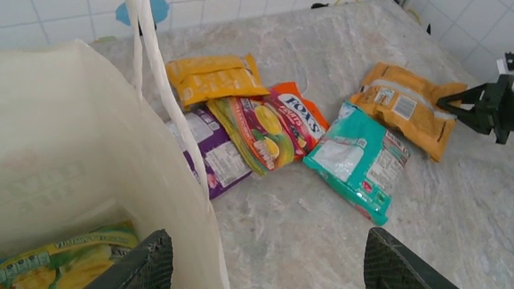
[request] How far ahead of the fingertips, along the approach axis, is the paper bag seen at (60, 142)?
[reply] 16.1 cm.
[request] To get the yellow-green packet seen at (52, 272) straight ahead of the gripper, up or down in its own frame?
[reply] Down.
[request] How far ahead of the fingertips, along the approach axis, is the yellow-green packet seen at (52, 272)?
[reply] 15.2 cm.
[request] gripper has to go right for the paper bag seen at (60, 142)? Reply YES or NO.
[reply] NO.
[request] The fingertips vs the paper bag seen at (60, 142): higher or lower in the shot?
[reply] Lower.
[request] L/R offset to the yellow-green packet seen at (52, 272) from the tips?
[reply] Left 19.8 cm.
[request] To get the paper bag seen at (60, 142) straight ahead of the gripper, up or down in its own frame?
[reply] Down.
